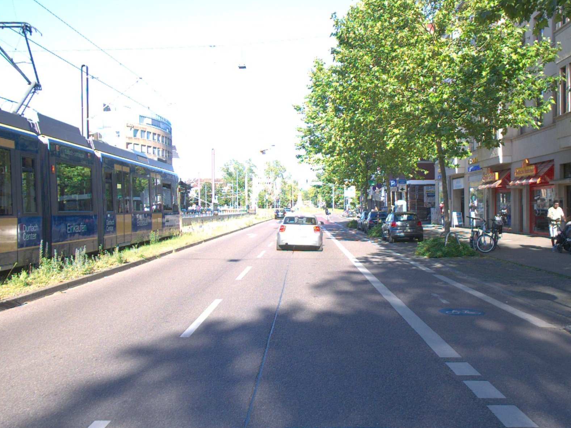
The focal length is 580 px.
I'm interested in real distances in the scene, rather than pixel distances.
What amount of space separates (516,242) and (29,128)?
19549 mm

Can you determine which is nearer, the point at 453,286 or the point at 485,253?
the point at 453,286

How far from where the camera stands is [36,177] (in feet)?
42.2

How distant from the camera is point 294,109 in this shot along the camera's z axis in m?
36.5

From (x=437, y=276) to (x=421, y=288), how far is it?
2.76m

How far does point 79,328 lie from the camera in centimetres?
794

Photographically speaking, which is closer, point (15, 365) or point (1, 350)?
point (15, 365)

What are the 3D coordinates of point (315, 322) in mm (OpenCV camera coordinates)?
(436, 1492, 8389)

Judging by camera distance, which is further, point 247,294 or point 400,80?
point 400,80

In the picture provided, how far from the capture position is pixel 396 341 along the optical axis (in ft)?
23.7

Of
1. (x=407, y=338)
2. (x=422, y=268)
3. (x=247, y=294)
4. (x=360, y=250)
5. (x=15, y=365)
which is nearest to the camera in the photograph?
(x=15, y=365)

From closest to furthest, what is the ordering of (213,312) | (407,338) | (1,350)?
(1,350) < (407,338) < (213,312)

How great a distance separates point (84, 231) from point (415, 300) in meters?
9.05

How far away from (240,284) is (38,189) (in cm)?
484

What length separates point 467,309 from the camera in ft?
31.4

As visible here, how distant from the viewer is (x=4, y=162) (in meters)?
11.9

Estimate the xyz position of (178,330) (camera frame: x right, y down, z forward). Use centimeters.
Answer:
(-142, 147, 786)

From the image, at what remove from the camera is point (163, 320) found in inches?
336

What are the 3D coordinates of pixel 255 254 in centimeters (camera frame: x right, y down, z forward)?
(-109, 141, 2145)

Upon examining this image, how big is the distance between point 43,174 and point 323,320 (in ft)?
25.8

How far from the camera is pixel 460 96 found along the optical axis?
2009 cm

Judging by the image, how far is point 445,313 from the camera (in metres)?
9.24

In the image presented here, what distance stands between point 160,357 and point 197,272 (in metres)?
8.68
